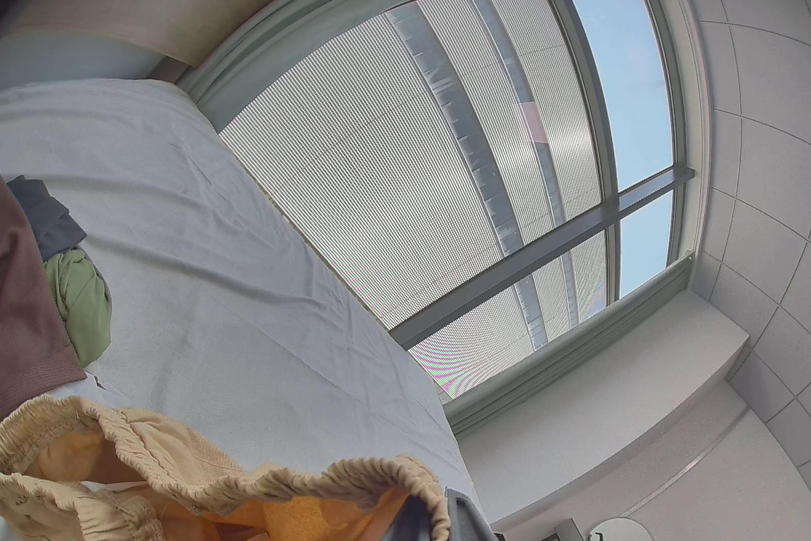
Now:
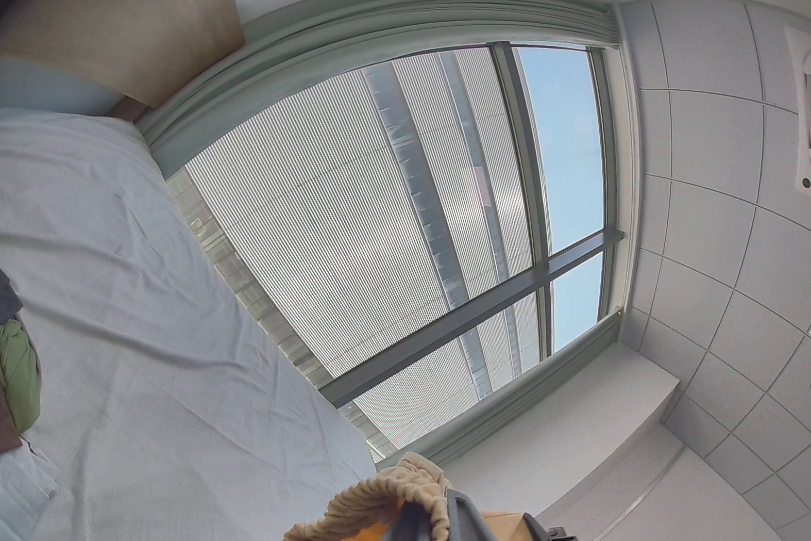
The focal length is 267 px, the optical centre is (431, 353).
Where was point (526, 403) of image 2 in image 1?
[590, 350]
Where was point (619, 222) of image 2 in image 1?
[689, 158]
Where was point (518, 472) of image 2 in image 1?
[580, 420]
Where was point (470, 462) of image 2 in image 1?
[532, 408]
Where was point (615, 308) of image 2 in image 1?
[686, 252]
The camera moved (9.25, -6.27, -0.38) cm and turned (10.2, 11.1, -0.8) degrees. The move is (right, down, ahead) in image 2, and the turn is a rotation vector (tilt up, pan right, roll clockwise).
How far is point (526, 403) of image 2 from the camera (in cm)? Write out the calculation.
Match in image 1: (590, 350)
Lens distortion: too large to triangulate
Depth by eye ≈ 223.2 cm
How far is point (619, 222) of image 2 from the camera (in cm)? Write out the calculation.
Match in image 1: (689, 158)
Lens distortion: too large to triangulate
Depth by eye ≈ 186.8 cm
